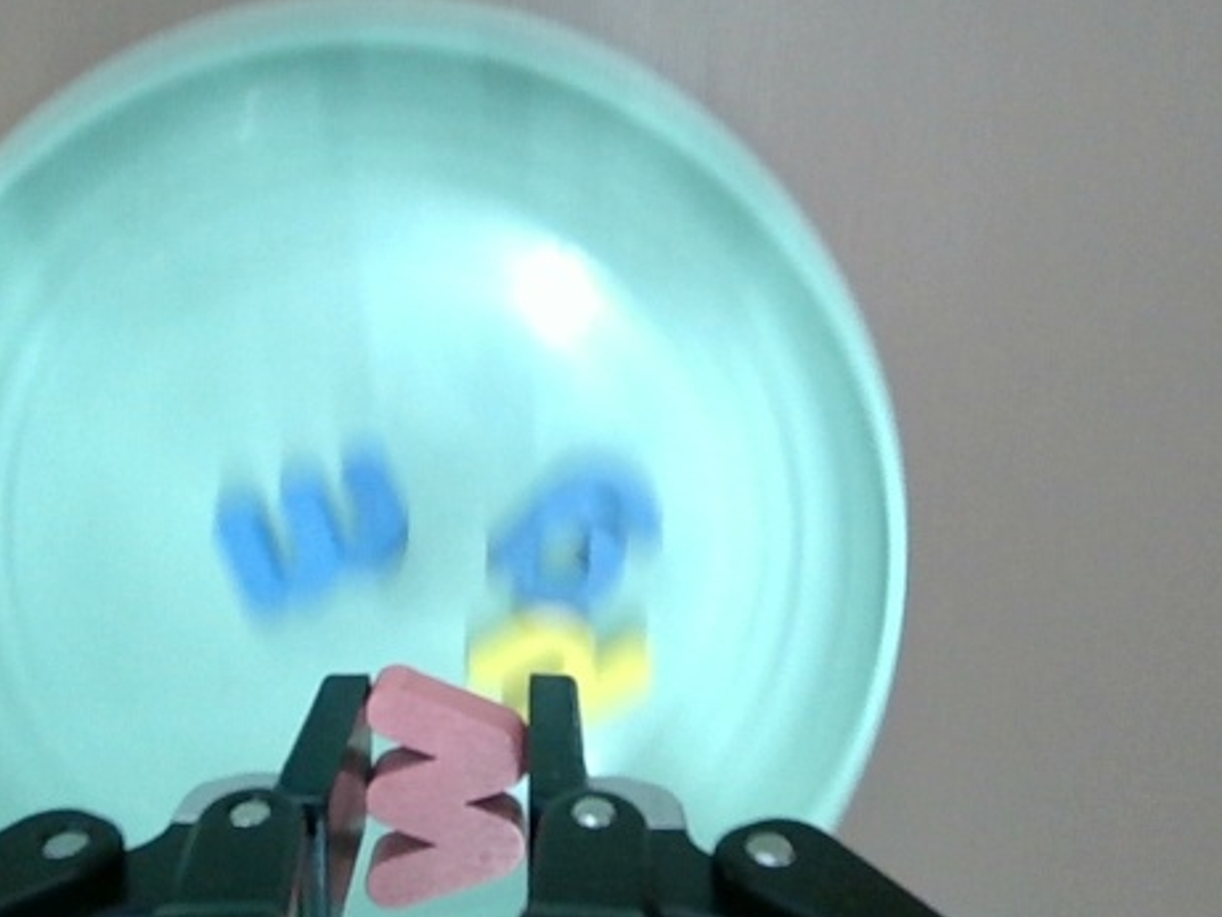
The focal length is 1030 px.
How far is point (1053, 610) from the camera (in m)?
0.216
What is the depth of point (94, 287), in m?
0.207
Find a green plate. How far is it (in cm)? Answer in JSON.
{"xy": [1, 393], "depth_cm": 20.6}
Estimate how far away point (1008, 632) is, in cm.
21.6
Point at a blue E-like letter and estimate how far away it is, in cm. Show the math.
Pixel: (308, 528)
Endpoints: (225, 563), (404, 498)
Span in the image = sqrt((404 - 225)**2 + (563 - 498)**2) = 190 px
Physical span ~ 3.9 cm
Depth = focal length * physical span / span in the image = 1030 * 3.9 / 190 = 21.1 cm
